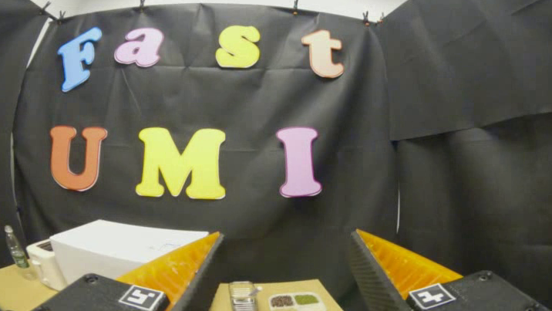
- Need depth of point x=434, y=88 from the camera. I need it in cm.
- It's roughly 77.0 centimeters from the lens.
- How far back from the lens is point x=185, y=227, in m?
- 0.890 meters, roughly.
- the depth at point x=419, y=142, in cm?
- The camera is 84.8 centimeters from point x=419, y=142.
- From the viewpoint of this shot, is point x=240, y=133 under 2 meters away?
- yes
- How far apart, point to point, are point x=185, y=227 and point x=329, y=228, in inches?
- approx 22.5 inches
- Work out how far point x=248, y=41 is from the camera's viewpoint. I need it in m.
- 1.002 meters or so.
